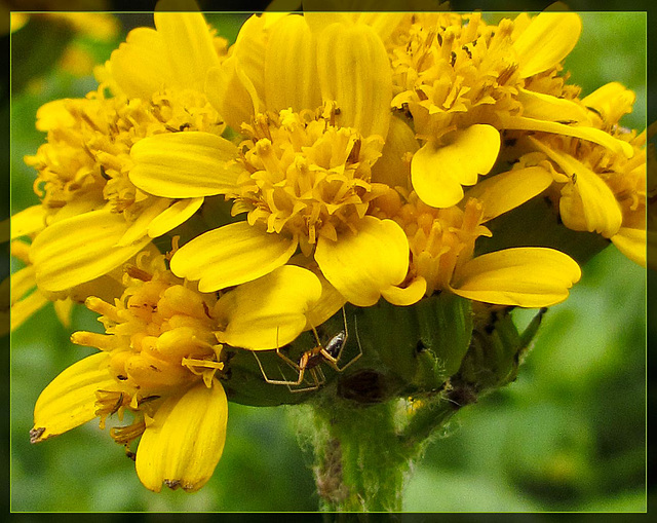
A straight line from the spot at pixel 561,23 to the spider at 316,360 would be 1.2 in long.
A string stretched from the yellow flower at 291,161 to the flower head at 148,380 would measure 0.7 in.
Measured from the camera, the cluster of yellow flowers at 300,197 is 3.1 in away.
